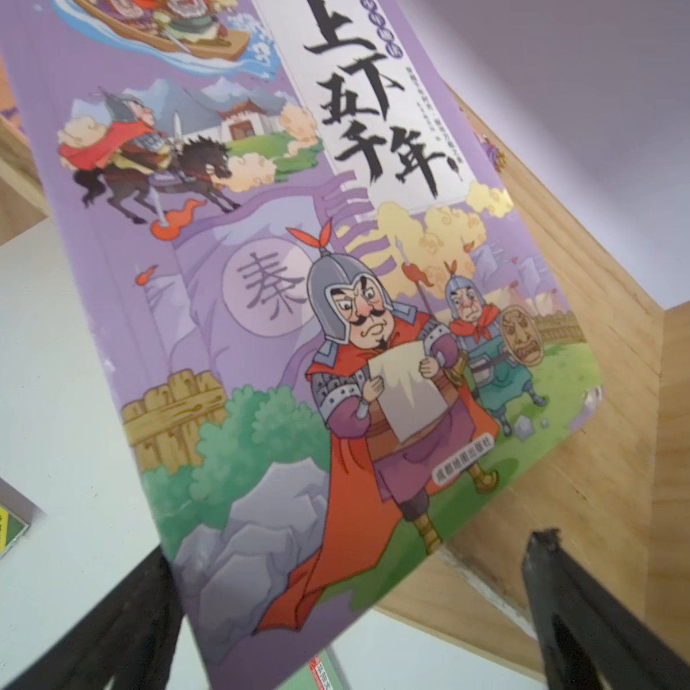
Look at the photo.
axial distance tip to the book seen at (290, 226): 50 millimetres
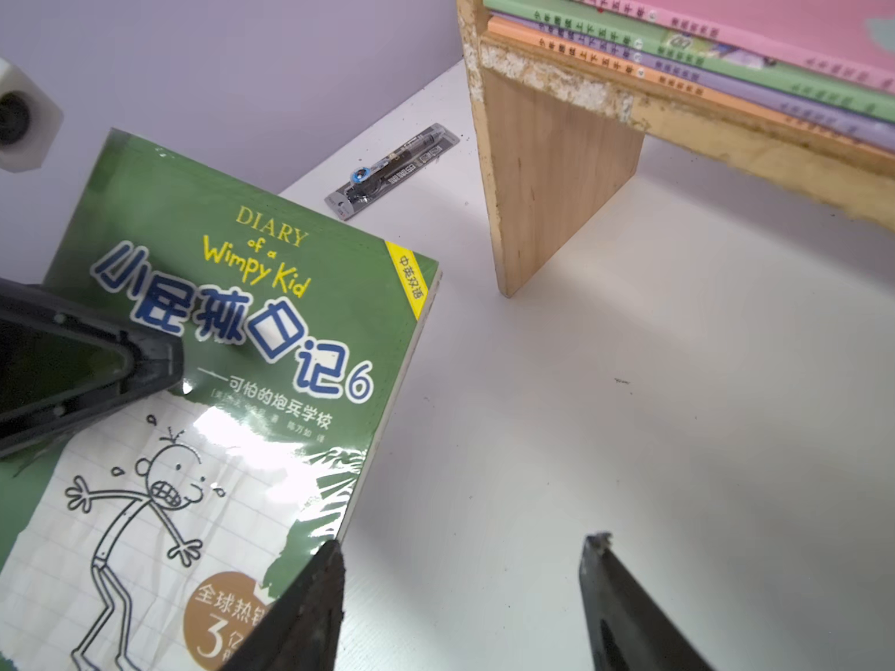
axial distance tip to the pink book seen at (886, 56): 65 millimetres
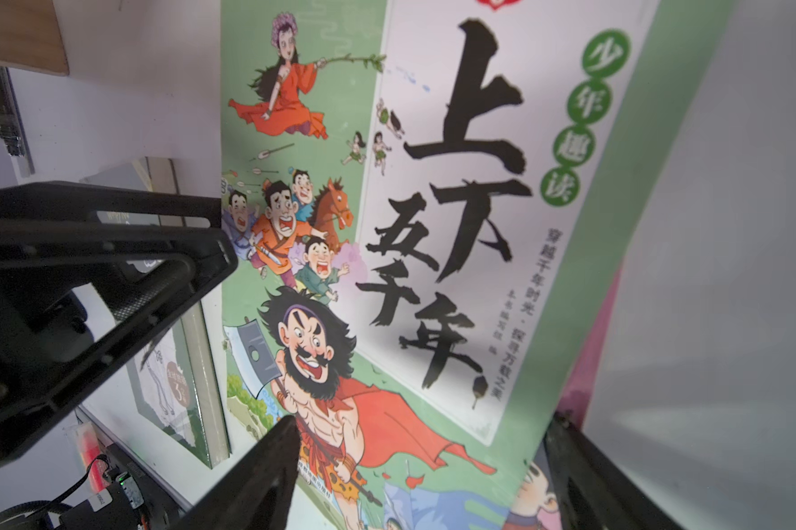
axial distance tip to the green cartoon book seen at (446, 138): 35 millimetres
